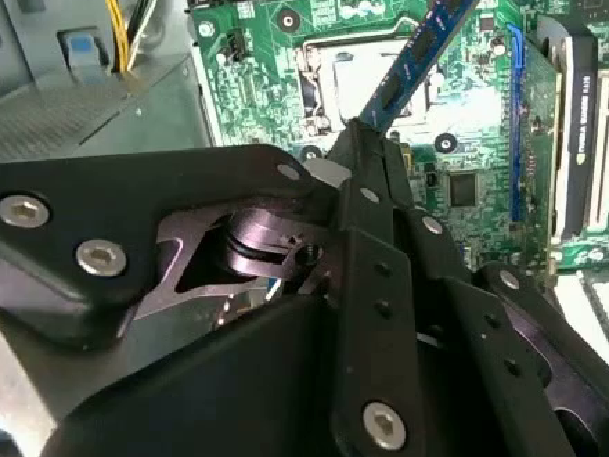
Prompt: What is the true 3D distance from the thin dark-blue memory stick seen at (451, 4) to the surface at (518, 63)? Tell me briefly.
Response: Best guess: 11.3 centimetres.

Prompt: distance camera the thin dark-blue memory stick seen at (451, 4)
Answer in a sentence.
Response: It's about 16.0 centimetres away.

Prompt: Between the surface at (202, 83) and the surface at (248, 258), what's closest to the camera? Tell me briefly.
Response: The surface at (248, 258), by the look of it.

Prompt: If I drew a straight line from the surface at (15, 193) to the surface at (50, 234), how long would it be? Tell me briefly.
Response: Looks like 0.9 centimetres.

Prompt: Depth of the surface at (40, 241) from the viewer? Tell me briefly.
Response: Roughly 7.1 centimetres from the viewpoint.

Prompt: I'd like to know the distance between the surface at (35, 355) and the surface at (248, 258). Tell me briefly.
Response: Around 4.7 centimetres.

